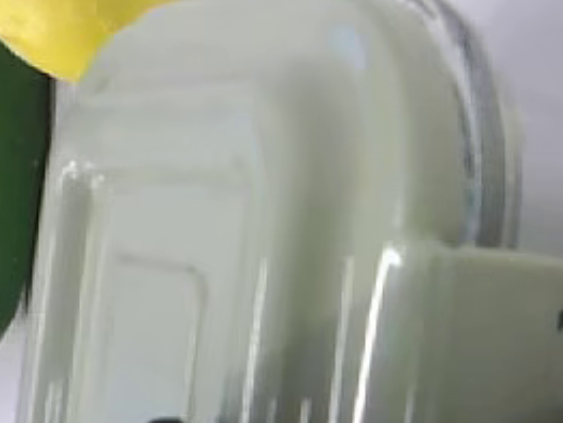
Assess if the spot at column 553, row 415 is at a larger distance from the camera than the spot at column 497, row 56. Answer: nope
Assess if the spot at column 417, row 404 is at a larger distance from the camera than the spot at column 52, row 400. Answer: nope
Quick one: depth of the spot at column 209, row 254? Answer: 0.130 meters
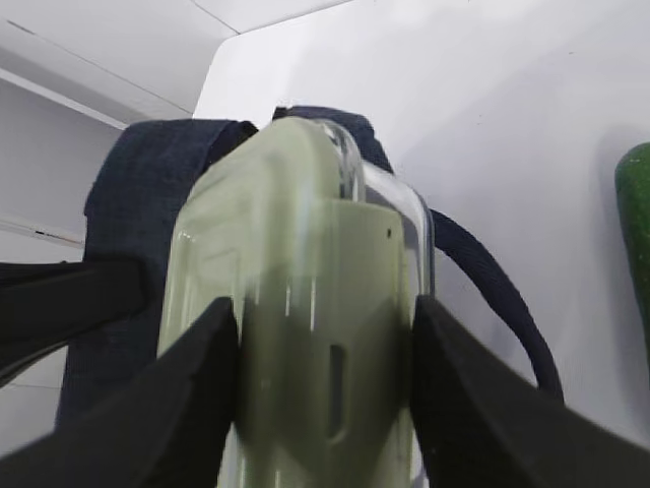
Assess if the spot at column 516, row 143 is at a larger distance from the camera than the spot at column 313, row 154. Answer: yep
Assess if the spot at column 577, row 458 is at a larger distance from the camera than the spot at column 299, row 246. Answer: nope
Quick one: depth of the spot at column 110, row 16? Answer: 0.716 meters
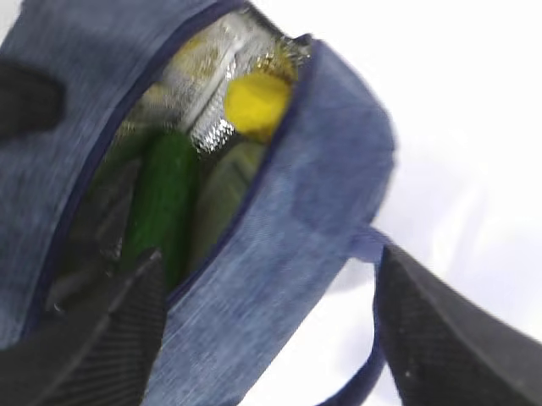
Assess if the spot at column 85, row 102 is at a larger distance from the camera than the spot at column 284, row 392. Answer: nope
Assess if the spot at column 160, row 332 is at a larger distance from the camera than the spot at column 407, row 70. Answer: nope
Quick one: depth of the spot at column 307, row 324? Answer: 0.329 meters
